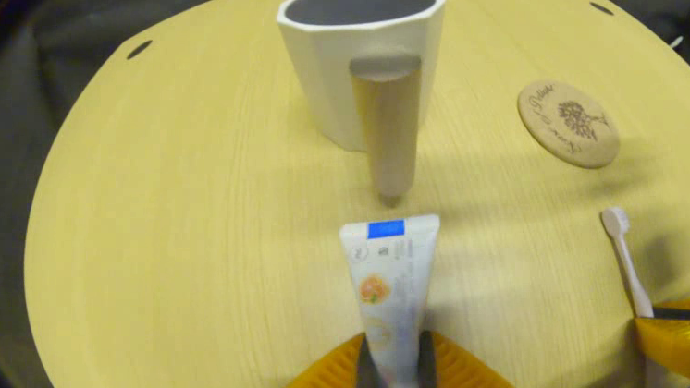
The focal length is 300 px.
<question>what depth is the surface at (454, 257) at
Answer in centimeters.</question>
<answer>16</answer>
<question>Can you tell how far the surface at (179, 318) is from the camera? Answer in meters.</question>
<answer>0.16</answer>
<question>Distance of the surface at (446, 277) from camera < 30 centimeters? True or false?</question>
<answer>True</answer>
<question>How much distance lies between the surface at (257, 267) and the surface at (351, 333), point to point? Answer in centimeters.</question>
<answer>7</answer>
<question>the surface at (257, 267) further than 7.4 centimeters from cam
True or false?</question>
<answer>True</answer>
